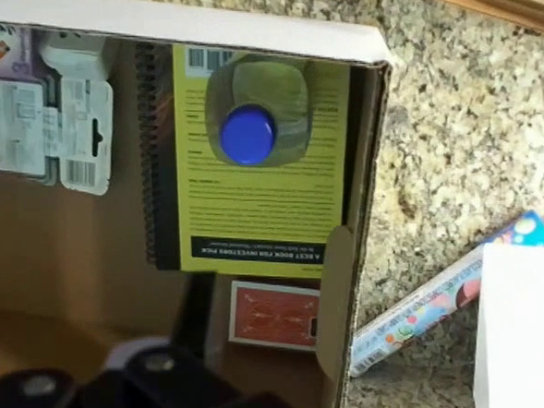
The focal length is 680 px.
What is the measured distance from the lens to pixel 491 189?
0.587 metres

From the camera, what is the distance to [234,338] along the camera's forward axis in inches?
25.16

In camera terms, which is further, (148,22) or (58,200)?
(58,200)

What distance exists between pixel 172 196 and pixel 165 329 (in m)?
0.143

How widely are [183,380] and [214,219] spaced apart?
465 millimetres

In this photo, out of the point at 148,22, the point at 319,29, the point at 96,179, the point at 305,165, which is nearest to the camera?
the point at 148,22

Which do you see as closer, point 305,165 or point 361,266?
point 361,266

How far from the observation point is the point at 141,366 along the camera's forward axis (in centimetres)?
11.2

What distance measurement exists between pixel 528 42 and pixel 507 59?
20mm

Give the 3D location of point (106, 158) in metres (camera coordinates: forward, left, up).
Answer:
(0.583, 0.141, 0.039)

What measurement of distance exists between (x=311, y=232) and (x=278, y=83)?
18.2 centimetres

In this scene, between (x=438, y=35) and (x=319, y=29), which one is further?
(x=438, y=35)

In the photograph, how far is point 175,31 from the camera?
0.355 metres

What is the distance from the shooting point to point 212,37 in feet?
1.128

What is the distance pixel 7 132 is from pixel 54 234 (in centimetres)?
10.6

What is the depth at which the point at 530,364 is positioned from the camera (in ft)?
1.362

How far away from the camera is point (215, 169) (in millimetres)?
559

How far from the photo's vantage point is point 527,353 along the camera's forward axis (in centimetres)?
42.6

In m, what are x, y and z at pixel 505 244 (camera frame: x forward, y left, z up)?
(0.567, -0.197, -0.034)

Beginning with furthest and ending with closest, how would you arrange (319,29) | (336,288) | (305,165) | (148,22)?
(305,165), (319,29), (336,288), (148,22)

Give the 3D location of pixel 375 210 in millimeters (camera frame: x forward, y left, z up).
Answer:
(603, -92, -6)

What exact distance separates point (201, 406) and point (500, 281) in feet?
1.478

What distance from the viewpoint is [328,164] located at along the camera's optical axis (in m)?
0.547
